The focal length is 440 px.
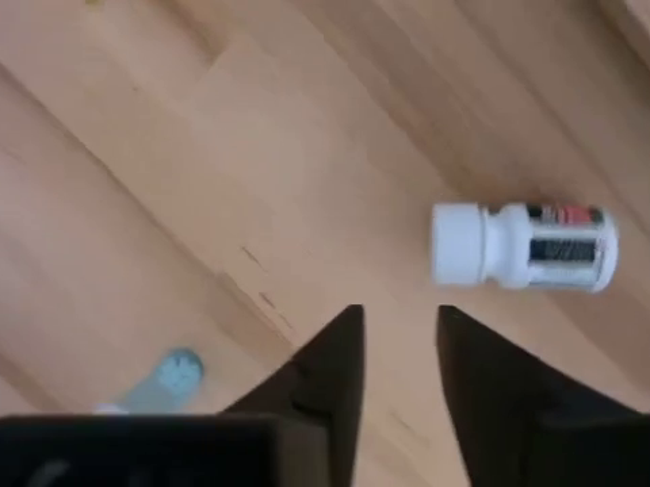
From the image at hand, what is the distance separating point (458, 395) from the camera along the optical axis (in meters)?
0.086

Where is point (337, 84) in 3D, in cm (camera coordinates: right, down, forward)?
(0.6, -6.8, 19.0)

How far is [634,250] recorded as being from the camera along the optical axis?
18.2 cm

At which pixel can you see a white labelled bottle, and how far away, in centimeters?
[527,246], 15.8 centimeters

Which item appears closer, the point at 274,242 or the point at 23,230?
the point at 274,242

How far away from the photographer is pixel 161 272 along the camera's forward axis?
22.7 centimetres

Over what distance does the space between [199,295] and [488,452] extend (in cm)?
17.9

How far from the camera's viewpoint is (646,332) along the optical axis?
0.189 metres

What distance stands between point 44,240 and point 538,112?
0.802ft

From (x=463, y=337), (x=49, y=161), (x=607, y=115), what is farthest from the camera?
(x=49, y=161)

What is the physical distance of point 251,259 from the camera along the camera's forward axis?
216 mm

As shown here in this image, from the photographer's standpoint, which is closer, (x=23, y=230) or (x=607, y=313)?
(x=607, y=313)

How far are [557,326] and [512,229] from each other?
6.9 centimetres

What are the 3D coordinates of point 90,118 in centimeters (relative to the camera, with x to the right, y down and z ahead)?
(-10.9, -5.9, 21.5)

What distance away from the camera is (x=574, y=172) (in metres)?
0.180

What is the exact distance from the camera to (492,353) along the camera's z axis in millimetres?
75

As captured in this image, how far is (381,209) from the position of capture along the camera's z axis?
19.9 cm

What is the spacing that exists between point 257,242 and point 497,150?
11.7 cm
